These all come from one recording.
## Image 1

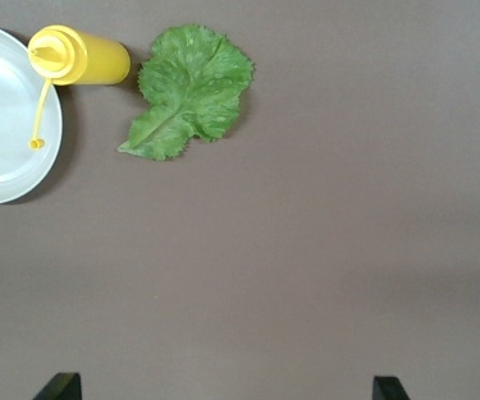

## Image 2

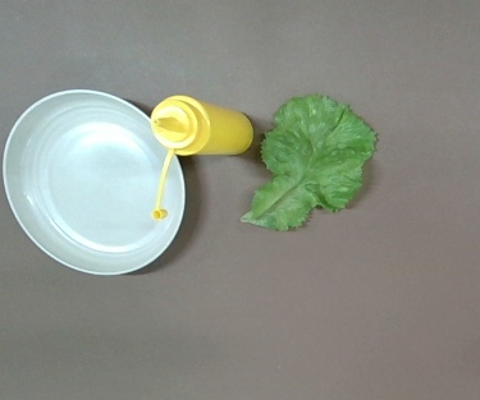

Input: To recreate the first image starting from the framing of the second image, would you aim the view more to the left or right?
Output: right
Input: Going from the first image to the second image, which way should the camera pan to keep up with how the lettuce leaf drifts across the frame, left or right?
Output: right
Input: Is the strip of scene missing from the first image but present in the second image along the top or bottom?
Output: top
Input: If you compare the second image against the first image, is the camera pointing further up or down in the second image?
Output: up
